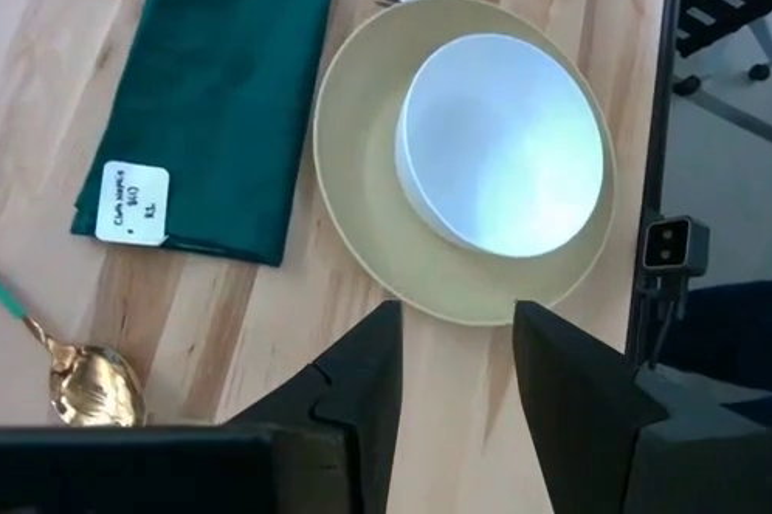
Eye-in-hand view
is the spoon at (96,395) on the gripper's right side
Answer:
no
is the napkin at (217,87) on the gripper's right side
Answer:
no
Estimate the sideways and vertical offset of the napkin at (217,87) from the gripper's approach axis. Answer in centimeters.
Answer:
left by 14.8 centimeters, up by 3.7 centimeters
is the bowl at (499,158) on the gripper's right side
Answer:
yes
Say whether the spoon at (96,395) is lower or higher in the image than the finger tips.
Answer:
lower
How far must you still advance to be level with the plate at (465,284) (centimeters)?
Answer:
roughly 24.6 centimeters
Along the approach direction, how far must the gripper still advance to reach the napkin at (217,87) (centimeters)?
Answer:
roughly 25.2 centimeters
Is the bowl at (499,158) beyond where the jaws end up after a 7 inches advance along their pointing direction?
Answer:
yes
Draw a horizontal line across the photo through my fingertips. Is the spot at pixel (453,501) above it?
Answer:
no
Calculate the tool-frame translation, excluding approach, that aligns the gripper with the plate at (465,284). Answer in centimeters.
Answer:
right by 2.2 centimeters, down by 10.4 centimeters
